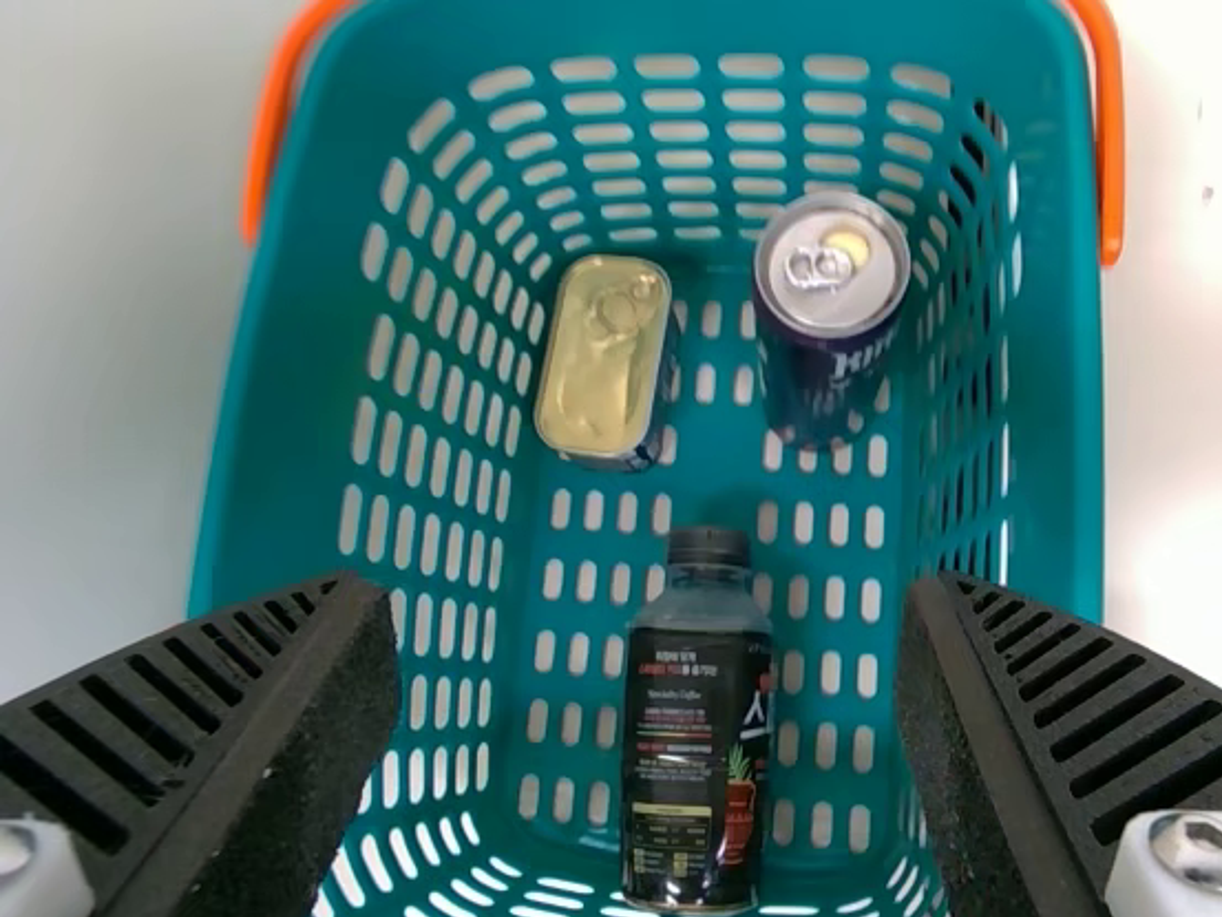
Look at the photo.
the coffee bottle size along longest axis:
16.2 cm.
the coffee bottle est. width:
6.0 cm.
distance from camera to the coffee bottle:
36.1 cm.
